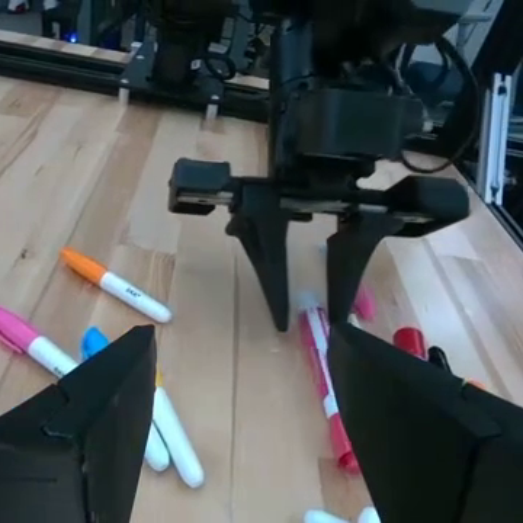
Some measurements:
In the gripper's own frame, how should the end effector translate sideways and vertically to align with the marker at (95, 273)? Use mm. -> 80 mm left and 52 mm down
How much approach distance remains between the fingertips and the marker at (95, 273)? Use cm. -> 18.4 cm
